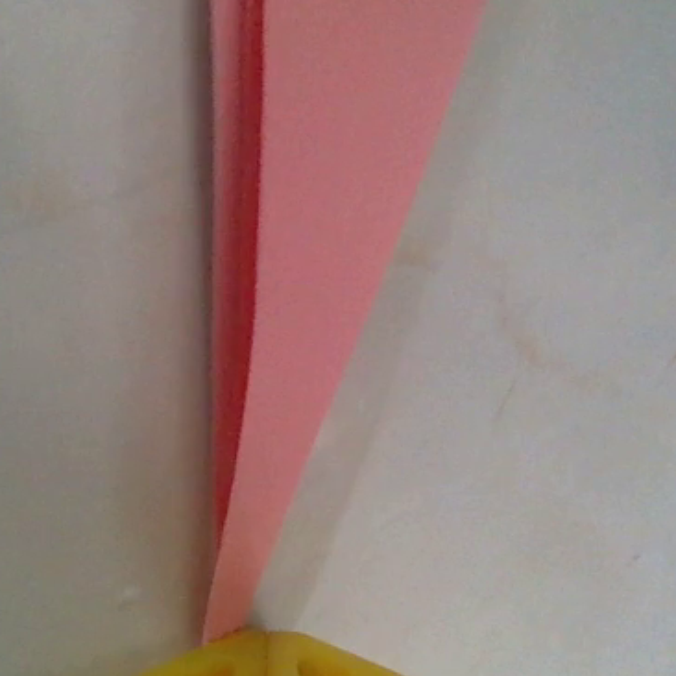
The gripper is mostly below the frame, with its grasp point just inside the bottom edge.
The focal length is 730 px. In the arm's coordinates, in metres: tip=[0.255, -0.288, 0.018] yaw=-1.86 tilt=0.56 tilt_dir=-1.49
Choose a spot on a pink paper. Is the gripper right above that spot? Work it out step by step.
Pink paper: at (357, 61)
Going straight down, the gripper lands at: (260, 666)
Gap right in the image ≈ 0.012 m
Gap up in the image ≈ 0.073 m
Image right, in the arm's axes = (cos(yaw), sin(yaw)) = (cos(-1.86), sin(-1.86)) = (-0.285, -0.958)
Image up, in the arm's axes = (-sin(yaw), cos(yaw)) = (0.958, -0.285)
Move = gap right × image right + gap up × image up = 0.012 × (-0.285, -0.958) + 0.073 × (0.958, -0.285) = (0.067, -0.032) m
New position = tip + move = (0.255, -0.288) + (0.067, -0.032) = (0.322, -0.320) m
Distance to move = √(0.067² + (-0.032)²) = 0.074 m
Lined up (within 0.02 m)? 0.074 ≥ 0.02, so no
